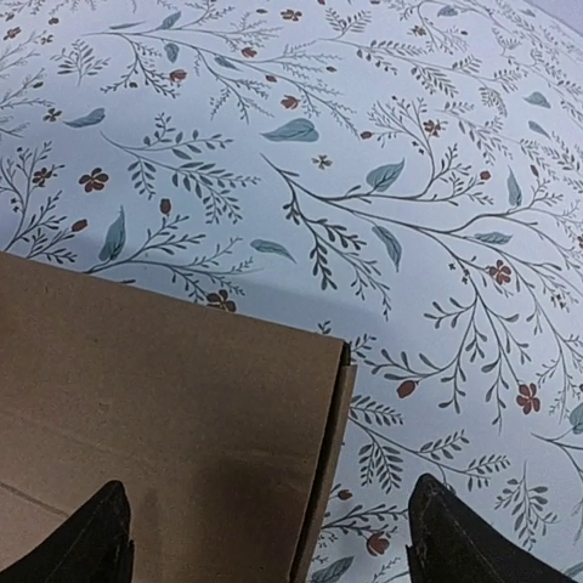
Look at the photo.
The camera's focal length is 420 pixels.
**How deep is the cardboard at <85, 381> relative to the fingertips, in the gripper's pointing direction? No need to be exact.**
I'd say 5 cm.

